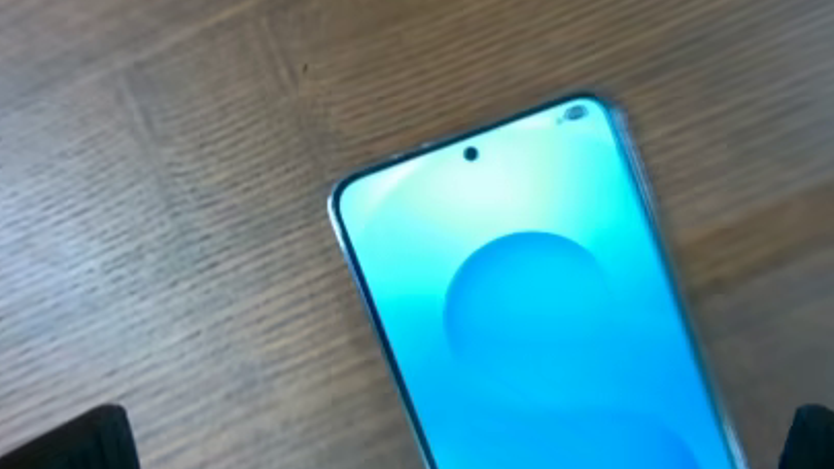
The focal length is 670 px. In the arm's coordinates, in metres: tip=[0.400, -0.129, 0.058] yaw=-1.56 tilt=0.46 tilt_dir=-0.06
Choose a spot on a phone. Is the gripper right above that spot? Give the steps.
Phone: at (497, 225)
Where the gripper would land: (452, 350)
Gap right in the picture ≈ 0.010 m
Gap up in the picture ≈ 0.029 m
Picture right, in the arm's axes = (cos(yaw), sin(yaw)) = (cos(-1.56), sin(-1.56)) = (0.011, -1.000)
Picture up, in the arm's axes = (-sin(yaw), cos(yaw)) = (1.000, 0.011)
Move = gap right × picture right + gap up × picture up = 0.010 × (0.011, -1.000) + 0.029 × (1.000, 0.011) = (0.029, -0.010) m
Goal = tip + move = (0.400, -0.129) + (0.029, -0.010) = (0.429, -0.139) m
Length of the move = √(0.029² + (-0.010)²) = 0.031 m
Lined up (within 0.02 m)? 0.031 ≥ 0.02, so no
